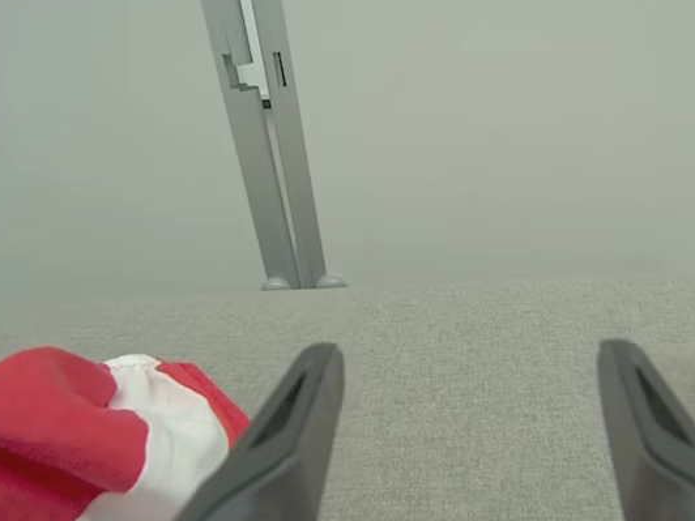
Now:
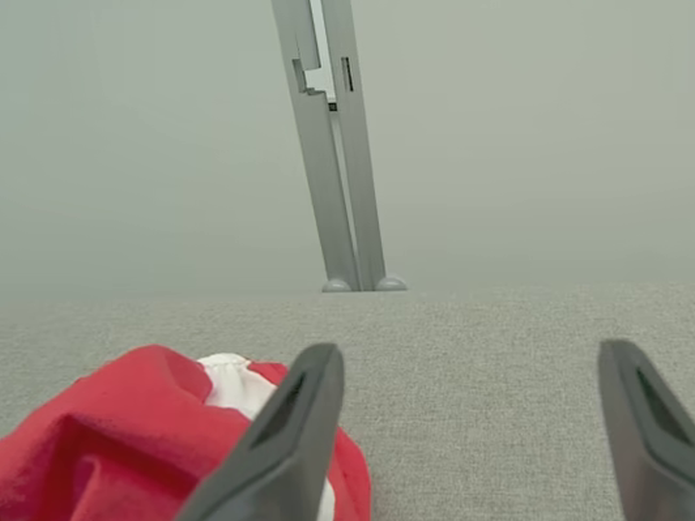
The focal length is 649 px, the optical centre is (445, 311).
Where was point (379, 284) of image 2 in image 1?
[319, 281]
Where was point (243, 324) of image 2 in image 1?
[168, 325]
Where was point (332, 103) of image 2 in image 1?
[265, 100]
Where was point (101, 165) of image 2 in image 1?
[27, 164]
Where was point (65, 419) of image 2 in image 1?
out of view
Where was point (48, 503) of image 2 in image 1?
out of view
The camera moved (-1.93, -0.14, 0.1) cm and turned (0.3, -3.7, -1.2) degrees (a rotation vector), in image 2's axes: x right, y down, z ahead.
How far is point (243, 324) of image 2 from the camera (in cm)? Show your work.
Match in image 1: (168, 325)
Lens distortion: small
Without the rotation = (168, 325) rotated by (-0.3, 3.7, 1.2) degrees = (216, 323)
Disparity in x = 216 − 243 = -27 px
Pixels from centre = 216 − 445 = -229 px
Depth = (focal length × move right − pixels from centre × move ahead) ÷ disparity = (649 × (-1.93) − (-229) × 0.1) ÷ (-27) = (-1252.57 − (-22.9)) ÷ (-27) = -1229.67 ÷ (-27) = 45.5 cm
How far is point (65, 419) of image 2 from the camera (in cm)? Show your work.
Match in image 1: out of view, so can't triangulate
Depth ≈ 17.3 cm
